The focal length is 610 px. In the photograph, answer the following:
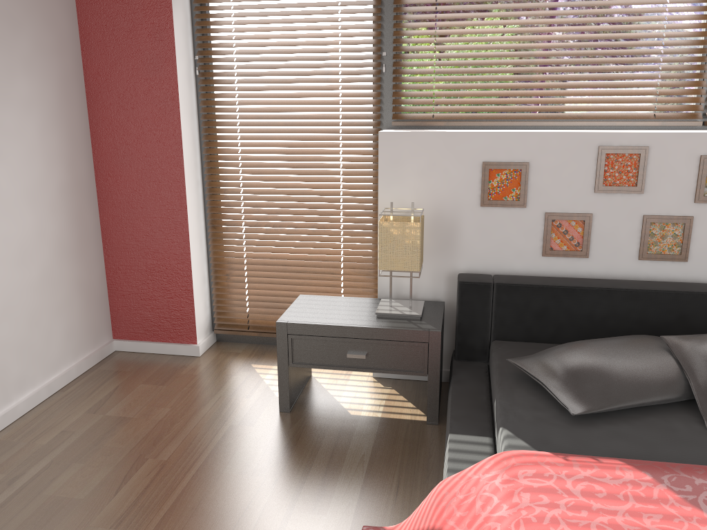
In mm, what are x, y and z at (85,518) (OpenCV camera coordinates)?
(-882, 836, 2017)

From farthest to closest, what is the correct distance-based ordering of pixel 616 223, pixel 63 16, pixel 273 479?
pixel 63 16 → pixel 616 223 → pixel 273 479

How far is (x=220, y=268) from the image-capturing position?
11.1ft

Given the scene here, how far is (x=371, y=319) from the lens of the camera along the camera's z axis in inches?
104

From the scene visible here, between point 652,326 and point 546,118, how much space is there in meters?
1.06

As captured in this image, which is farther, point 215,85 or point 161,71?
point 215,85

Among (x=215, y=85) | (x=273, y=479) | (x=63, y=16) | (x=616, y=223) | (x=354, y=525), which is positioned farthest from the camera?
(x=215, y=85)

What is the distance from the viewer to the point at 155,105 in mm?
3030

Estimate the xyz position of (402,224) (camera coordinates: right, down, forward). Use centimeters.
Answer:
(21, -17, 255)

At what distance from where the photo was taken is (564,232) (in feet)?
8.97

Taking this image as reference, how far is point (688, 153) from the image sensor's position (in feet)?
8.43

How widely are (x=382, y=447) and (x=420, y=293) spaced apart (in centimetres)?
80

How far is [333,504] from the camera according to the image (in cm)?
209

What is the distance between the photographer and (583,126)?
290cm

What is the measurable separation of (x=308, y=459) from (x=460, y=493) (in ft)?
2.57

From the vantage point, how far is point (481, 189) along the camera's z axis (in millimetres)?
2744

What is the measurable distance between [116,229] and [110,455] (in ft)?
4.26

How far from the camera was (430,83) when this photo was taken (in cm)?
296

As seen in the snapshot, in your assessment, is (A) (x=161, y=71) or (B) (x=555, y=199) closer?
(B) (x=555, y=199)

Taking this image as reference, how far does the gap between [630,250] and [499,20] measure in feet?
3.97

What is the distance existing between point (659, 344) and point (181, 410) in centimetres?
199

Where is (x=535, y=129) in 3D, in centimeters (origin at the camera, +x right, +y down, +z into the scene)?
(87, -65, 292)

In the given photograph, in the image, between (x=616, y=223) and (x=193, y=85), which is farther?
(x=193, y=85)
